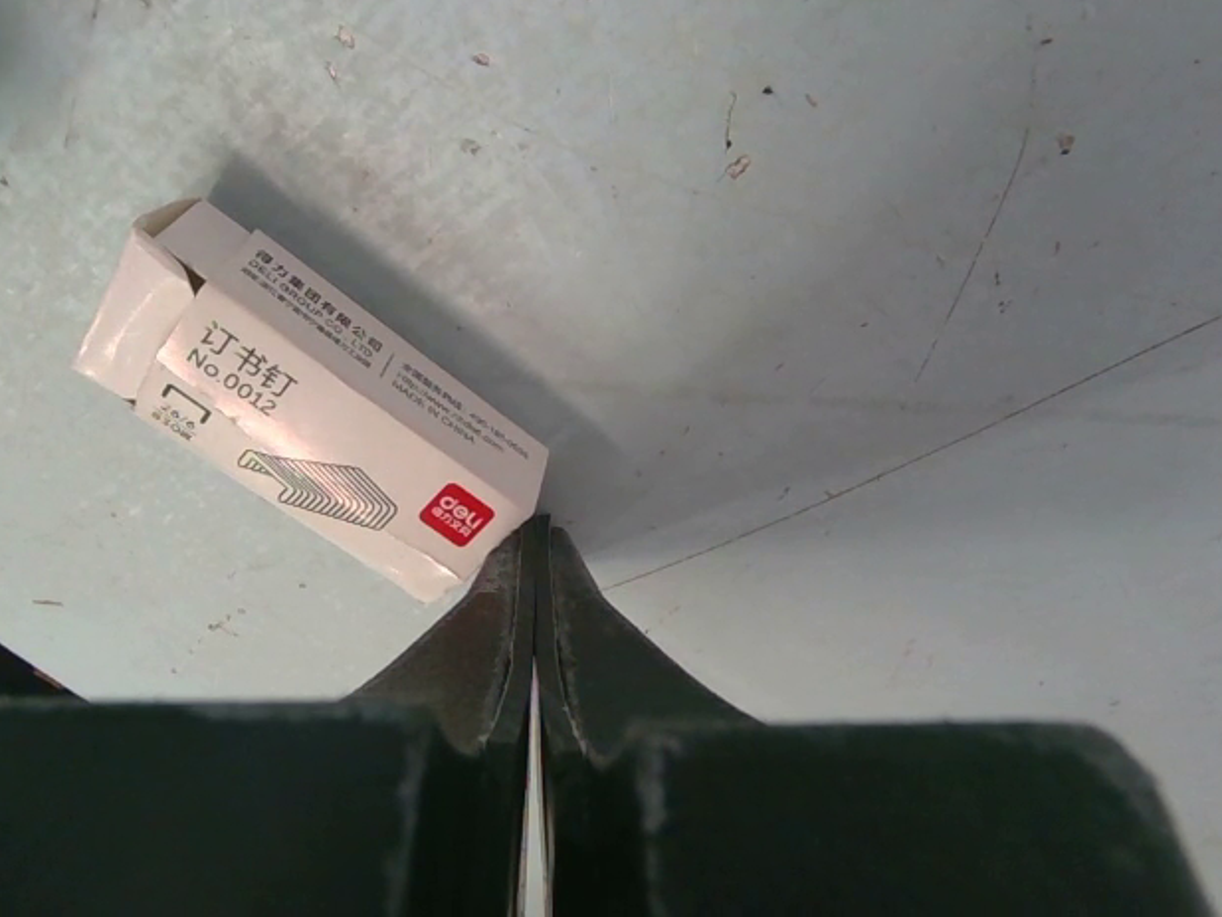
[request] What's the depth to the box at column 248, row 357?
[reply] 0.113 metres
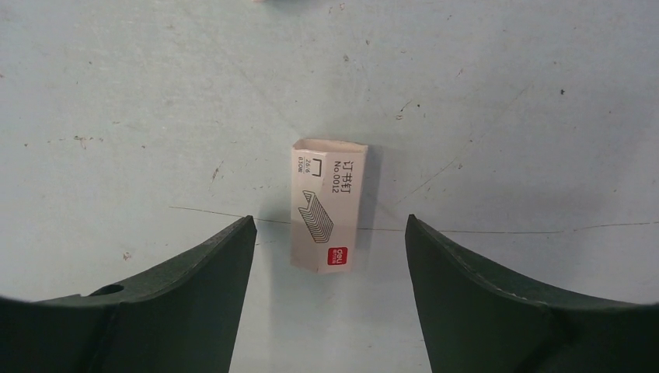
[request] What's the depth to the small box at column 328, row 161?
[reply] 0.129 metres
